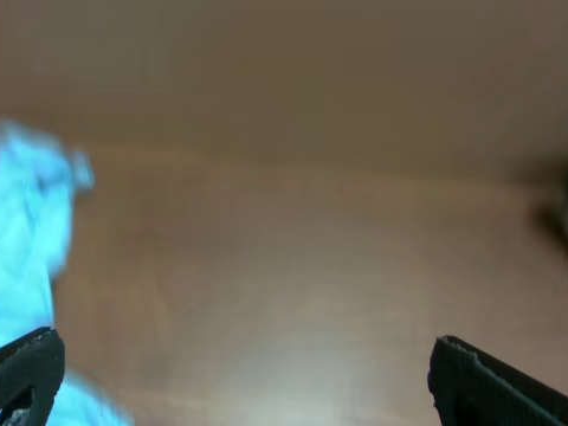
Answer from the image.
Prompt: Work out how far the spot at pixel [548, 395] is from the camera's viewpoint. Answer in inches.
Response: 2.7 inches

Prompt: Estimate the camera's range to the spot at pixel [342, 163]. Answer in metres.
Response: 0.654 metres

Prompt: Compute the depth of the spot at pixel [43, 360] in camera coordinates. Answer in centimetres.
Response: 8.1 centimetres

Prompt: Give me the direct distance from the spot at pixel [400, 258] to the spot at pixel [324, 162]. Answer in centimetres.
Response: 19.9 centimetres

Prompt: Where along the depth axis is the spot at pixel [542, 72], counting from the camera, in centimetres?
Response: 51.6 centimetres

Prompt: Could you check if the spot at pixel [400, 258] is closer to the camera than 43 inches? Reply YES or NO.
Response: YES

